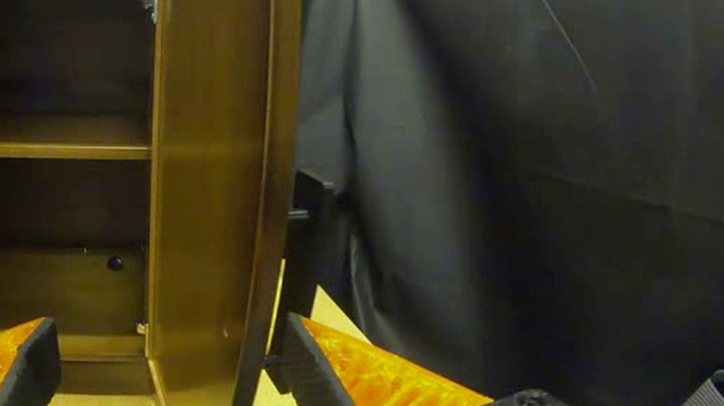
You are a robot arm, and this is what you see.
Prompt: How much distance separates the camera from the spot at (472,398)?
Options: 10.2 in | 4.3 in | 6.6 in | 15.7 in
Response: 4.3 in

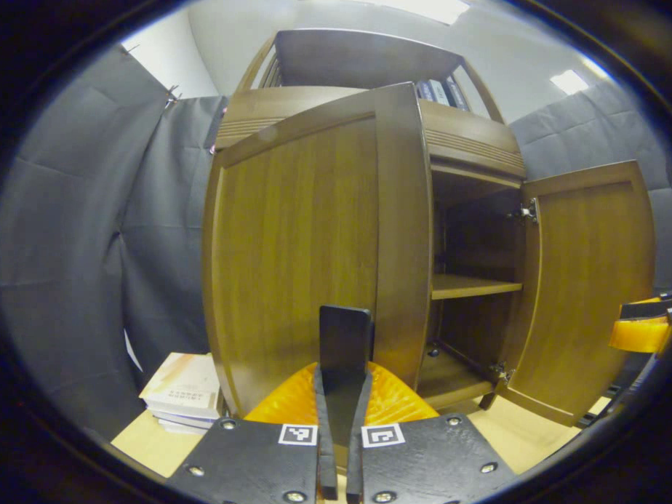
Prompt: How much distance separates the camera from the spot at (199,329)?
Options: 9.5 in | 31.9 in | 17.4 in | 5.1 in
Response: 31.9 in

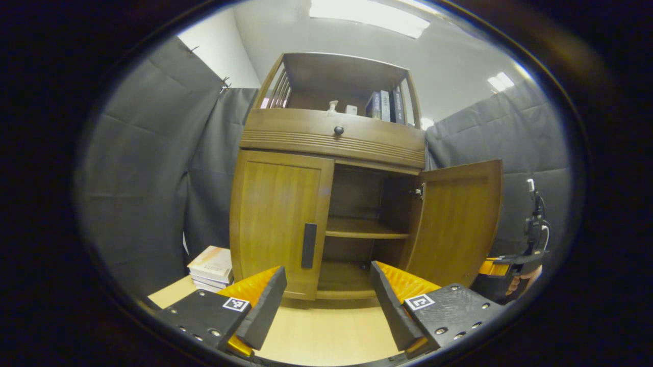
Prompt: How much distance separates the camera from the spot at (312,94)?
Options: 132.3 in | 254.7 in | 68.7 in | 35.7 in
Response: 35.7 in

